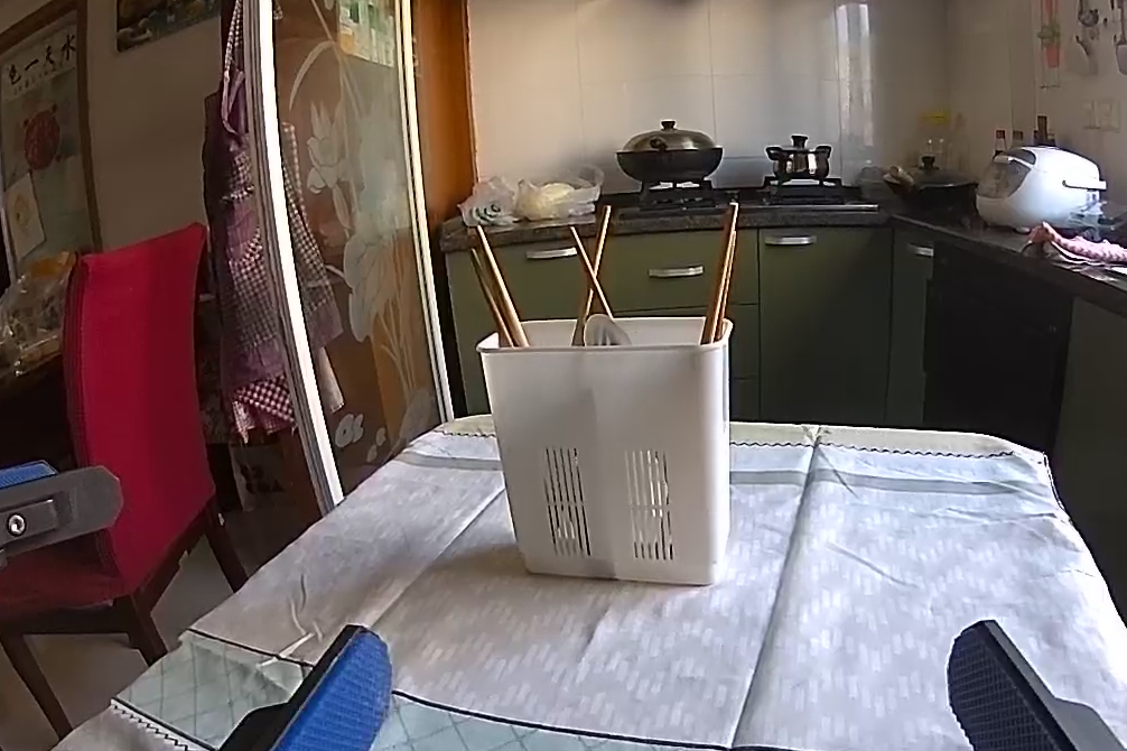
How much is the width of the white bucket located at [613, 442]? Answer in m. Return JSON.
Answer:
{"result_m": 0.138}
